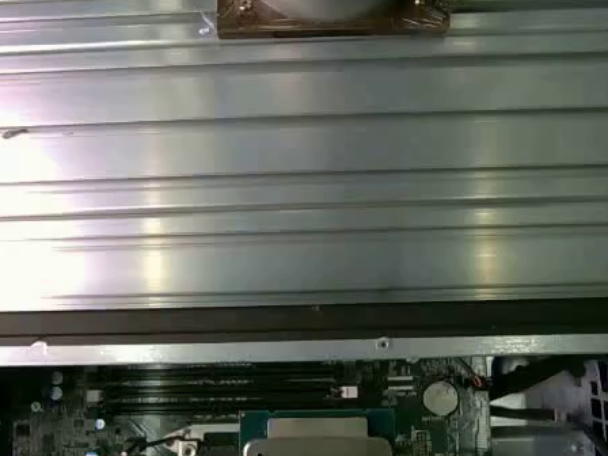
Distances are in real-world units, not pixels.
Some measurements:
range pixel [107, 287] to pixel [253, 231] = 0.11 m
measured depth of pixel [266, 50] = 0.39 m
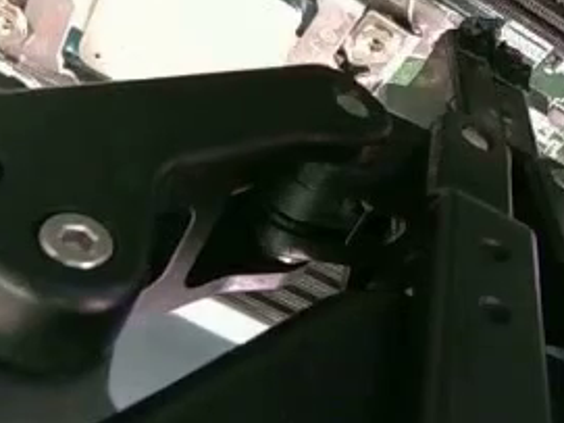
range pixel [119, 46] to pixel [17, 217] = 0.11 m
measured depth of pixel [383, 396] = 0.08 m
